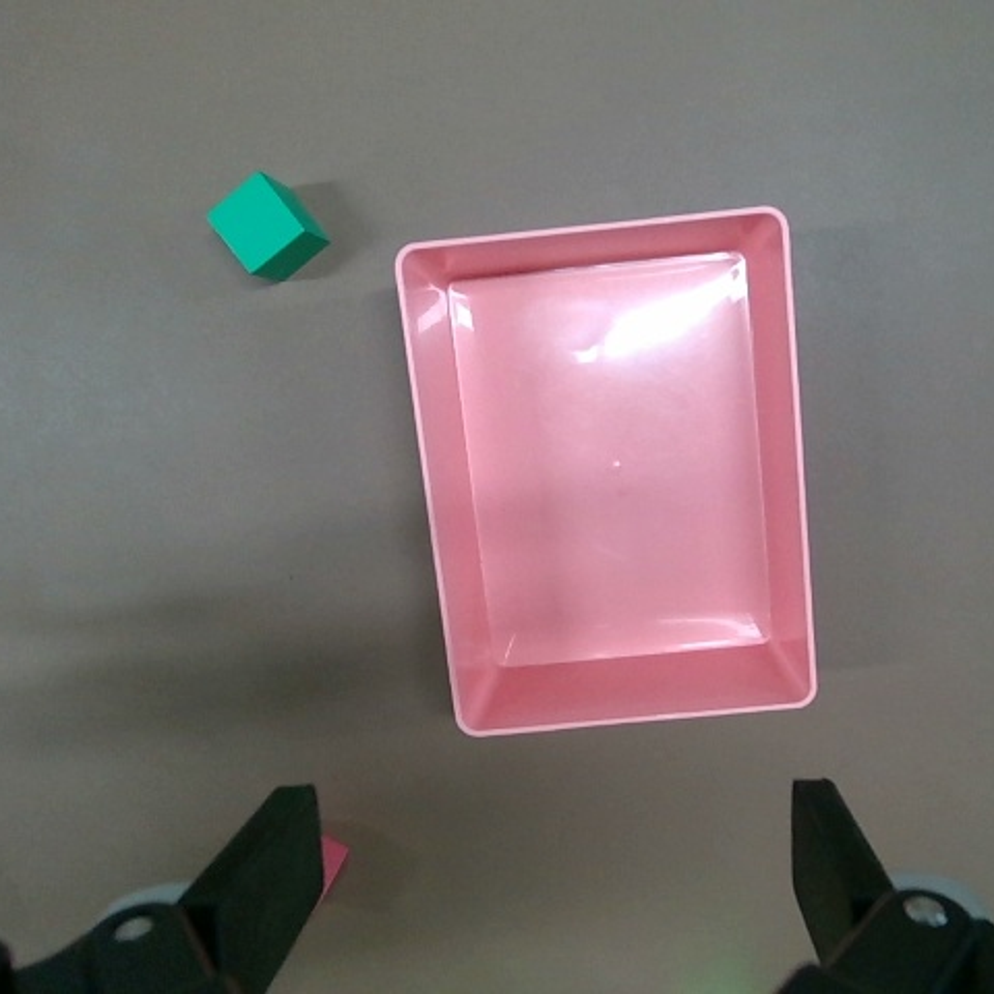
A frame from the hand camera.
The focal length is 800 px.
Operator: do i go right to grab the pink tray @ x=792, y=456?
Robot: yes
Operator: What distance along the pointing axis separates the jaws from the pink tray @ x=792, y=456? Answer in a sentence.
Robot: Along the gripper's pointing direction, the pink tray @ x=792, y=456 lies ahead of the fingertips by 36 centimeters.
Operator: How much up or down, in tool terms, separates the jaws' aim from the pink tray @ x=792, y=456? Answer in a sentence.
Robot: The TCP, moving up or down in the tool frame to center on the pink tray @ x=792, y=456, needs to go 5 centimeters up.
